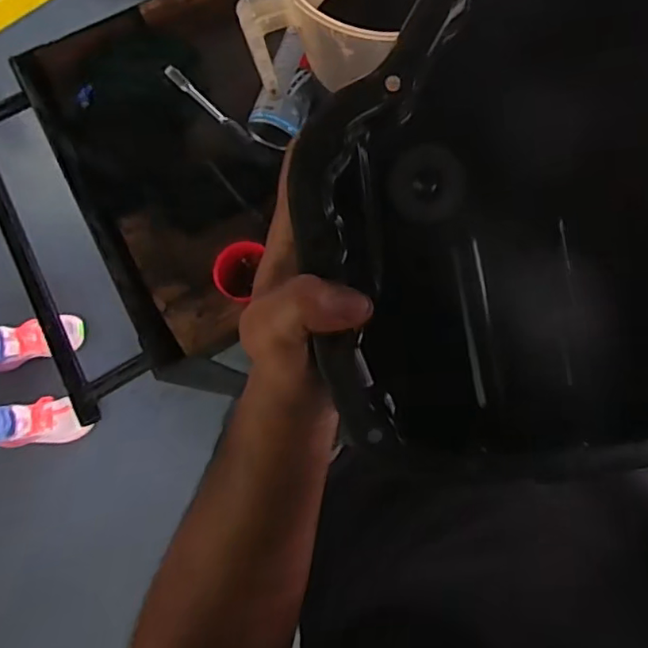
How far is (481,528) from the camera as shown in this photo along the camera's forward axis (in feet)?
1.128

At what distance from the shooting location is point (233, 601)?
1.129ft

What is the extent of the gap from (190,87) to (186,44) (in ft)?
0.218

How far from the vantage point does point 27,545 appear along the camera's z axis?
1619 millimetres

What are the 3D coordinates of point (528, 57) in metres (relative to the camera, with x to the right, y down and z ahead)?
(0.112, -0.147, 0.275)

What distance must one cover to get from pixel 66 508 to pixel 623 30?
67.82 inches

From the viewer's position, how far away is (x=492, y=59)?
0.274 m

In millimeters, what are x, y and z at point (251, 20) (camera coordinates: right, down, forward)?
(-66, -277, 476)

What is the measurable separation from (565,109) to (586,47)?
0.035 meters

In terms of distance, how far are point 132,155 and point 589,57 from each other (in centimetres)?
56.1

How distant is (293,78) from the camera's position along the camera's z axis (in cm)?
65.1

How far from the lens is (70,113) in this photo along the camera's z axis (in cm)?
71.3

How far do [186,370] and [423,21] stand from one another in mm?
464

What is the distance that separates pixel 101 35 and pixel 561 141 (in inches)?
26.21

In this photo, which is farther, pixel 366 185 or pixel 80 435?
pixel 80 435

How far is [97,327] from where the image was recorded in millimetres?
1527

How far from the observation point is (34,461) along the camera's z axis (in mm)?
1526

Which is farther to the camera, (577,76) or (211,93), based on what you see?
(211,93)

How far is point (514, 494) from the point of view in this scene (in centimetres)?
34.9

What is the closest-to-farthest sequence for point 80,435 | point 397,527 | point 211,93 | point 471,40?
point 471,40 < point 397,527 < point 211,93 < point 80,435

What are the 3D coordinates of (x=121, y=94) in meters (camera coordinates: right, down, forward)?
(-0.258, -0.302, 0.714)

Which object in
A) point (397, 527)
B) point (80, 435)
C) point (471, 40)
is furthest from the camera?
point (80, 435)
